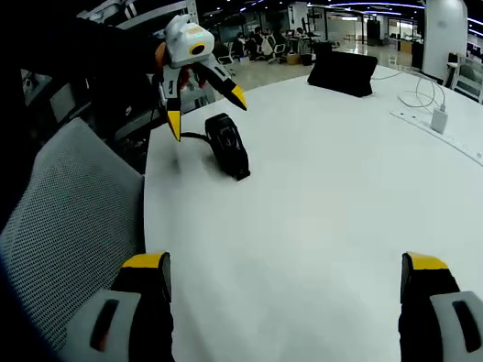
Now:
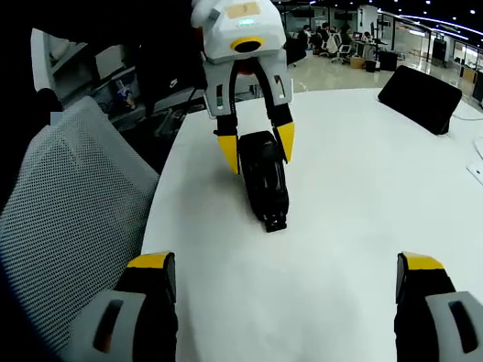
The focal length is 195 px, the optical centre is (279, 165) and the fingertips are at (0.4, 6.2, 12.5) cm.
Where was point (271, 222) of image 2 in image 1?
[238, 172]
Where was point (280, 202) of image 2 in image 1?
[242, 156]
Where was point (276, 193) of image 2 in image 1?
[237, 151]
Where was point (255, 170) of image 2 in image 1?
[220, 137]
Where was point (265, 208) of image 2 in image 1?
[231, 165]
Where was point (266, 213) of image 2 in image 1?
[232, 170]
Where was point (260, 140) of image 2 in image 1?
[219, 118]
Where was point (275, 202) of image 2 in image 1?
[238, 157]
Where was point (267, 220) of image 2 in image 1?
[233, 174]
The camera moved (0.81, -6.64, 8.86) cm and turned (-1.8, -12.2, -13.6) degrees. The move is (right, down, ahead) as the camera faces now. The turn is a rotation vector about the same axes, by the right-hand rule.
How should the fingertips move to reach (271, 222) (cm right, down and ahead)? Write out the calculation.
Same point in image 1: (238, 172)
Lens distortion: small
Without the rotation = (238, 172) rotated by (1.8, 12.2, 13.6) degrees = (280, 161)
Parallax in y = 161 - 222 = -61 px
Pixels from centre = 161 - 165 = -4 px
Depth = (focal length * move down - pixels from centre * move ahead) / parallax = (195 * (-6.64) - (-4) * 8.86) / (-61) = (-1294.8 - (-35.44)) / (-61) = -1259.36 / (-61) = 20.6 cm
Right of the camera ≈ -0.9 cm
Down from the camera ≈ 6.2 cm
Offset = (right, down, depth) - fingertips = (-0.9, 6.2, 20.6) - (0.4, 6.2, 12.5) = (-1.3, 0.0, 8.1) cm
Between the fingers? no
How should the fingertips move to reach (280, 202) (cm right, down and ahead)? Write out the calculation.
Same point in image 1: (242, 156)
Lens distortion: small
Without the rotation = (242, 156) rotated by (1.8, 12.2, 13.6) degrees = (287, 147)
Parallax in y = 147 - 202 = -55 px
Pixels from centre = 147 - 165 = -18 px
Depth = (focal length * move down - pixels from centre * move ahead) / parallax = (195 * (-6.64) - (-18) * 8.86) / (-55) = (-1294.8 - (-159.48)) / (-55) = -1135.32 / (-55) = 20.6 cm
Right of the camera = (x - centre x) * depth / focal length = (280 - 279) * 20.6 / 195 = 0.1 cm
Down from the camera = (y - centre y) * depth / focal length = (202 - 165) * 20.6 / 195 = 3.9 cm
Offset = (right, down, depth) - fingertips = (0.1, 3.9, 20.6) - (0.4, 6.2, 12.5) = (-0.3, -2.3, 8.1) cm
Between the fingers? no
